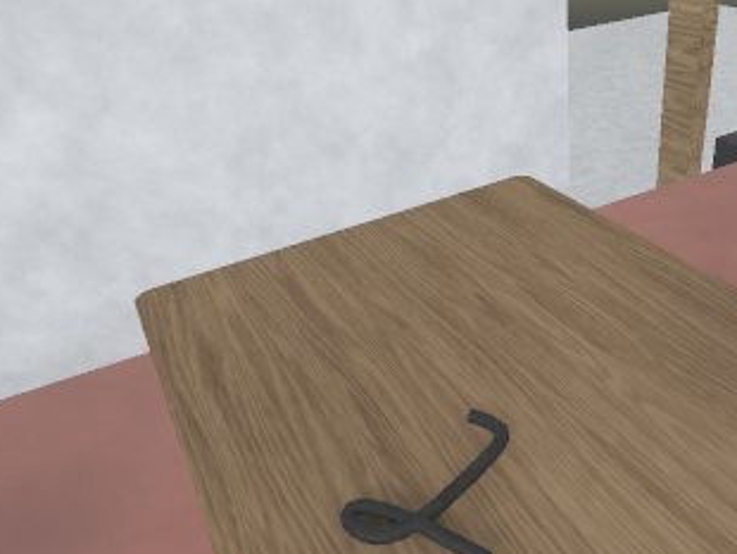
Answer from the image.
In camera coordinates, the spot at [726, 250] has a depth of 14.7 in.
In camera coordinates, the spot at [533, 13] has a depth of 29.2 in.
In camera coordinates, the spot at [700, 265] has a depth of 14.4 in.
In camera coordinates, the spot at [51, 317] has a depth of 28.4 in.
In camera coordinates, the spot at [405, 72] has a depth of 28.6 in.
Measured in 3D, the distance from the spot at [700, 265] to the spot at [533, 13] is 18.5 in.
